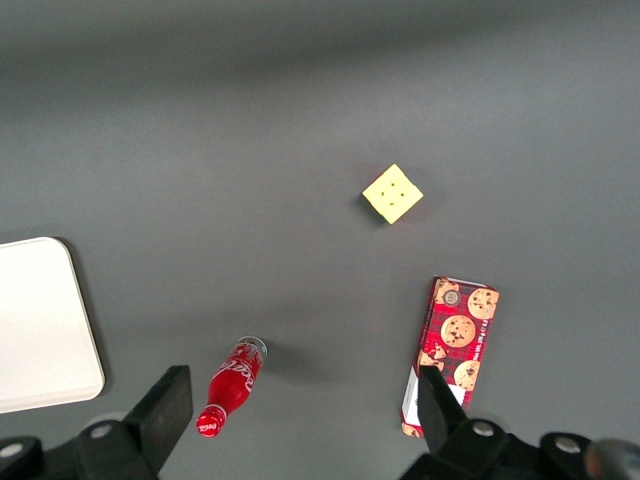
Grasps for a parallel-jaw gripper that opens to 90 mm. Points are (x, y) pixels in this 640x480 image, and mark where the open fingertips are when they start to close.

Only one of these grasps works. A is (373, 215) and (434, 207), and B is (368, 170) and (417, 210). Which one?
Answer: B

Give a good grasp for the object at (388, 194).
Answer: [[368, 212], [410, 175]]

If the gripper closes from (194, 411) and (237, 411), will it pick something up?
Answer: Yes

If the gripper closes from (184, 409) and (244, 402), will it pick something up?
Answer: Yes

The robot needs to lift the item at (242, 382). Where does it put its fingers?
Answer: [[187, 400], [245, 412]]

